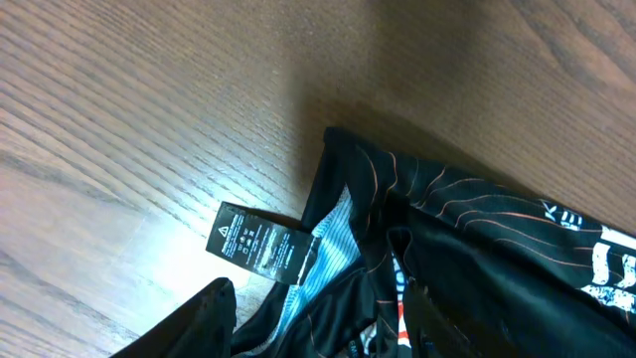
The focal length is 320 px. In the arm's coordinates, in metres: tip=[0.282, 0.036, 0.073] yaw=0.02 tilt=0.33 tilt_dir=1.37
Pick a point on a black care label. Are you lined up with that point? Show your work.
Black care label: pixel (260, 244)
Going straight down, the gripper lands at: (307, 221)
Gap right in the picture ≈ -0.025 m
Gap up in the picture ≈ -0.012 m
Picture right, in the arm's axes = (cos(yaw), sin(yaw)) = (cos(0.02), sin(0.02)) = (1.000, 0.020)
Picture up, in the arm's axes = (-sin(yaw), cos(yaw)) = (-0.020, 1.000)
Move = gap right · picture right + gap up · picture up = -0.025 · (1.000, 0.020) + (-0.012) · (-0.020, 1.000) = (-0.025, -0.013) m
Goal = tip + move = (0.282, 0.036) + (-0.025, -0.013) = (0.257, 0.023) m
Distance to move = √((-0.025)² + (-0.013)²) = 0.028 m
Lined up (within 0.02 m)? 0.028 ≥ 0.02, so no
